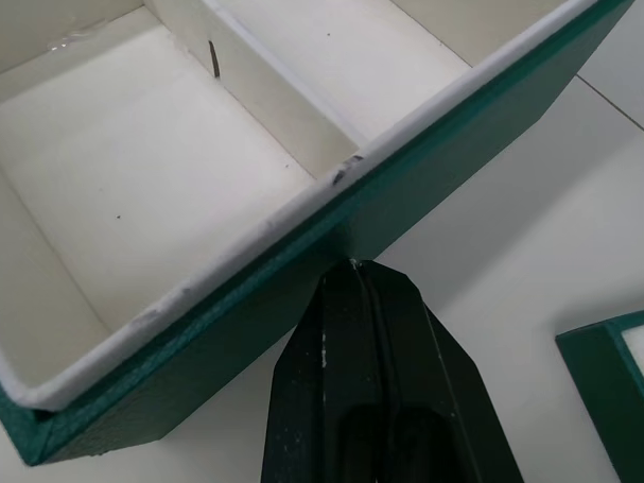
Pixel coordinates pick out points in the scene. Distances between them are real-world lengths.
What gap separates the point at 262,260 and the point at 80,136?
11.7 centimetres

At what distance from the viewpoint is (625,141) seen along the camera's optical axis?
0.513 ft

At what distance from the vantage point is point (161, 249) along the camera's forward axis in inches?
5.18

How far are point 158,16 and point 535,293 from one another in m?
0.172

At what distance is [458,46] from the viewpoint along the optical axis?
0.541 feet

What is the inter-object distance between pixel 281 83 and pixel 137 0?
90 mm

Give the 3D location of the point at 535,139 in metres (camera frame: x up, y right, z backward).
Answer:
(0.038, 0.081, -0.154)

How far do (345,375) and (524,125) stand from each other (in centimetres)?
12.1

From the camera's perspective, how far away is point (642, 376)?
0.102 m

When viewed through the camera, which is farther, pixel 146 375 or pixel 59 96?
pixel 59 96

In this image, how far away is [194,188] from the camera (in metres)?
0.138

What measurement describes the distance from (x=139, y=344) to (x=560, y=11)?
99 mm

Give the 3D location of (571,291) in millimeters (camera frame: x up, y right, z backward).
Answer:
(-16, 81, -133)

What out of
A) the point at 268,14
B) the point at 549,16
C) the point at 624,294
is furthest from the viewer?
the point at 268,14

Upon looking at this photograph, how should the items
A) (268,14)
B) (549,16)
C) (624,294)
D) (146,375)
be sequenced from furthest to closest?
(268,14)
(624,294)
(549,16)
(146,375)

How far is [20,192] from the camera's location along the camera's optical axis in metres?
0.136

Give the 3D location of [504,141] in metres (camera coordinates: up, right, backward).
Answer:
(0.033, 0.060, -0.135)

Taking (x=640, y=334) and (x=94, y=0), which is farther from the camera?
(x=94, y=0)

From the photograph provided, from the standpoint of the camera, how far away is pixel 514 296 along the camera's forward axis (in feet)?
0.432

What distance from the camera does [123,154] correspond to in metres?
0.142

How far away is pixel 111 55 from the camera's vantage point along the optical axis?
15.6cm

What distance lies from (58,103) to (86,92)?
10 millimetres
